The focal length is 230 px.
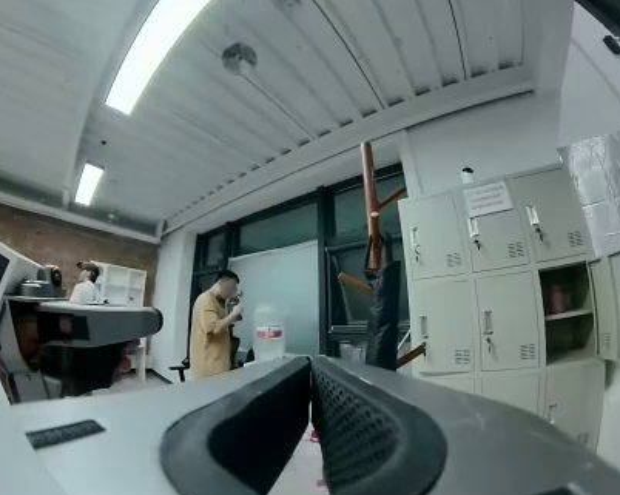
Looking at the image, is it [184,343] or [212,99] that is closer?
[212,99]

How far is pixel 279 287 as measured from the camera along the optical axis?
8.803ft

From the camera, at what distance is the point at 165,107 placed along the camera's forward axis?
1.686 m

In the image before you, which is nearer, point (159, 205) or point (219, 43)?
point (219, 43)

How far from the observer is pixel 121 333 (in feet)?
0.528

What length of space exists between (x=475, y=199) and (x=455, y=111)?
3.613ft

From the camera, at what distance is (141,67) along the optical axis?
96.0cm

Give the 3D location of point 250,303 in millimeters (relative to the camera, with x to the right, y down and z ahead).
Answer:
(-767, 721, 2921)

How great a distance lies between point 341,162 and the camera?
84.13 inches

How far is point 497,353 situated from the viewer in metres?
0.804

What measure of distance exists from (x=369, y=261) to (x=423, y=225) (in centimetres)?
77.4

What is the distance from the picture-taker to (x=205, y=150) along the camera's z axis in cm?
233.1

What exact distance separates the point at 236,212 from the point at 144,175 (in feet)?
4.515

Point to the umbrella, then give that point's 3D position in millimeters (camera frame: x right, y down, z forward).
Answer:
[387, 313], at (153, 131, 436)

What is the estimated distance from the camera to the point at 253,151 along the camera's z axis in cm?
241.9

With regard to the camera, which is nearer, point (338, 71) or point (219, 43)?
point (219, 43)

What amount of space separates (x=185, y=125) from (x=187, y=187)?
128.0cm

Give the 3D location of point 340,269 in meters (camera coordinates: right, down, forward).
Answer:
(0.301, 0.217, 2.305)
